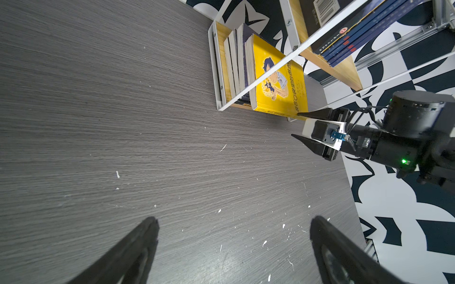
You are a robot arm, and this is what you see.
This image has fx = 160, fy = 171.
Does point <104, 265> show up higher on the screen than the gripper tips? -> No.
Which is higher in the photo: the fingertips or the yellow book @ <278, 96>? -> The yellow book @ <278, 96>.
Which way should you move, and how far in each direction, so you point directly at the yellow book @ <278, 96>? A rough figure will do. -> Right 107mm and up 1mm.
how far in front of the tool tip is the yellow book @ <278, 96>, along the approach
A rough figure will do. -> 299mm.
